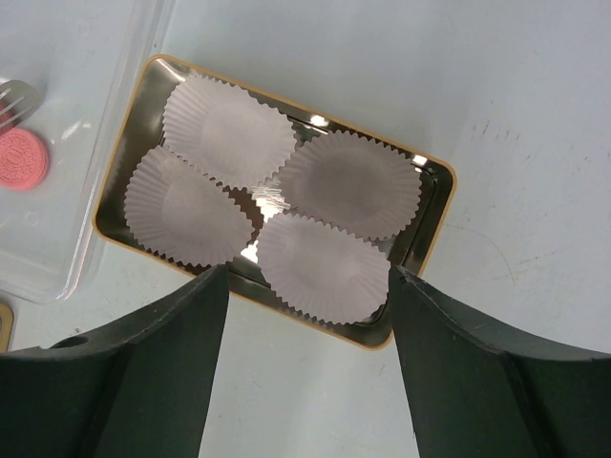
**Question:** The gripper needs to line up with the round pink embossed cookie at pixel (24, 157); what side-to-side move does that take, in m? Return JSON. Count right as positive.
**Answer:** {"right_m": -0.207}

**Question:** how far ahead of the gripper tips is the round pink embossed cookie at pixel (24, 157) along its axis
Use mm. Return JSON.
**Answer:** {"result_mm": 130}

